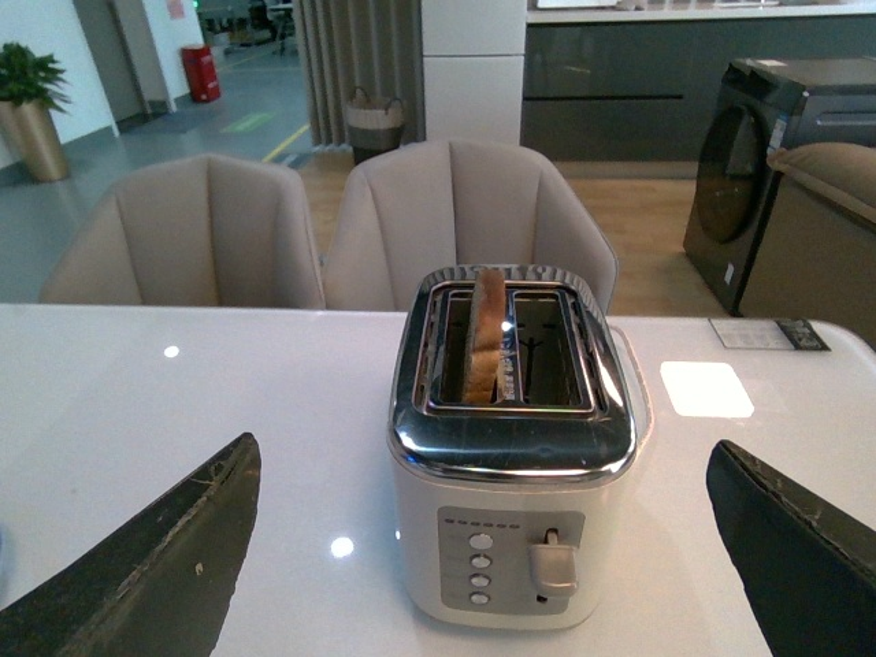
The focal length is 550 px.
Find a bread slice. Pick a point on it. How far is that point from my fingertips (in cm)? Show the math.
Where the fingertips would meet: pixel (481, 456), depth ≈ 10.0 cm
Bread slice: pixel (487, 301), depth ≈ 38.0 cm
Forward = object depth - fingertip depth = 38.0 - 10.0 = 28.0 cm
Right of the fingertips ≈ 2.7 cm
Down from the fingertips ≈ -4.5 cm
Straight-line distance = sqrt(forward^2 + right^2 + down^2) = sqrt(28.0^2 + 2.7^2 + (-4.5)^2) = 28.5 cm
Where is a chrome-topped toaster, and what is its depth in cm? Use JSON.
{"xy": [512, 482], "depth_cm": 29.7}
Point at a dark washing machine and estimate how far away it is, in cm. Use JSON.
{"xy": [786, 103], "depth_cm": 182.0}
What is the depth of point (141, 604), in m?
0.066
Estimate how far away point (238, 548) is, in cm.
9.0
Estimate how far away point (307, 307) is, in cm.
84.1
